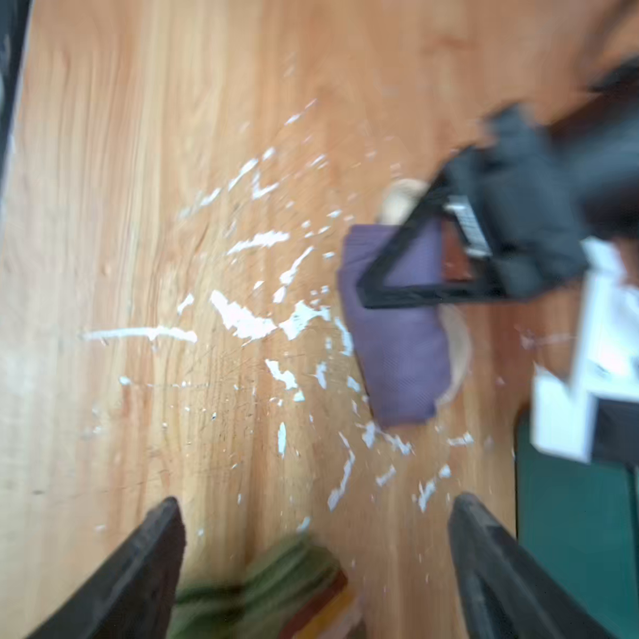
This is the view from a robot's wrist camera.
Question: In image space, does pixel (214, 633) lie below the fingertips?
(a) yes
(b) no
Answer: a

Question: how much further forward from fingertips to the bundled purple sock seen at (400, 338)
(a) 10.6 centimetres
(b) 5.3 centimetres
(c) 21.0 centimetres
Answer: a

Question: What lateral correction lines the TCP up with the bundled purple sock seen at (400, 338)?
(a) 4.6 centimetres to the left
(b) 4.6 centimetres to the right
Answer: b

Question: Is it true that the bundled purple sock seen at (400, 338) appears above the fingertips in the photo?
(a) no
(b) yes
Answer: b

